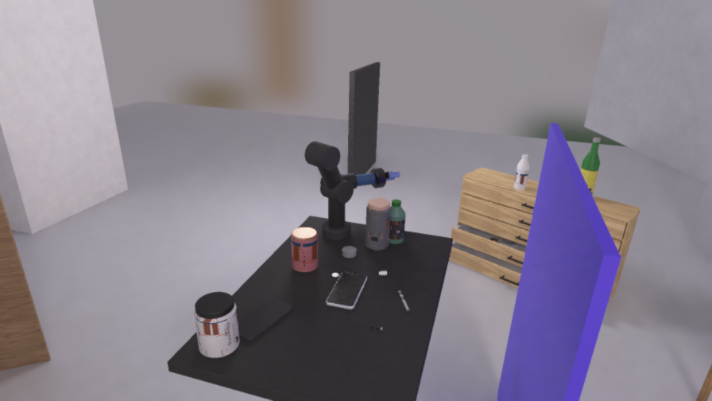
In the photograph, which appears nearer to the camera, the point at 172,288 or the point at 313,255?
the point at 313,255

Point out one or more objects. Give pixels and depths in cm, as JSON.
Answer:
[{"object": "cap", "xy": [349, 251], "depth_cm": 134.7}, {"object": "jar", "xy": [216, 325], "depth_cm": 91.2}, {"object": "phone", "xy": [346, 290], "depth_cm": 117.5}, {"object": "bottle", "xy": [396, 223], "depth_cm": 140.7}]

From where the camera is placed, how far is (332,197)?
1396 millimetres

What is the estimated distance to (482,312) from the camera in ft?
6.923

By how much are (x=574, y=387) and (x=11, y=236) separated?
5.735 ft

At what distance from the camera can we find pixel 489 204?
2.398 meters

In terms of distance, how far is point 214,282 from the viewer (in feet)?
7.476

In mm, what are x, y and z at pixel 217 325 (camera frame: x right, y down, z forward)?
(-282, 253, 913)

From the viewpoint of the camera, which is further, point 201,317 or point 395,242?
point 395,242

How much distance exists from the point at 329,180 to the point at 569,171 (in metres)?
0.689

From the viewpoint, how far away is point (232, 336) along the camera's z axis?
3.107ft

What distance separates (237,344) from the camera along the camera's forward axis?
97.0 cm

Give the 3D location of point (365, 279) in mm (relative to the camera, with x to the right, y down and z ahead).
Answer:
(25, 216, 1225)

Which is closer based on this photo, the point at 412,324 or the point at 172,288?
the point at 412,324

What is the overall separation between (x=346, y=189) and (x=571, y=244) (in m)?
0.748

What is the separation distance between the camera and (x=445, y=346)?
1.888 meters

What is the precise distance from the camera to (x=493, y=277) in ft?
7.745

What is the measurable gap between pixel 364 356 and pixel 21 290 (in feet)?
4.543
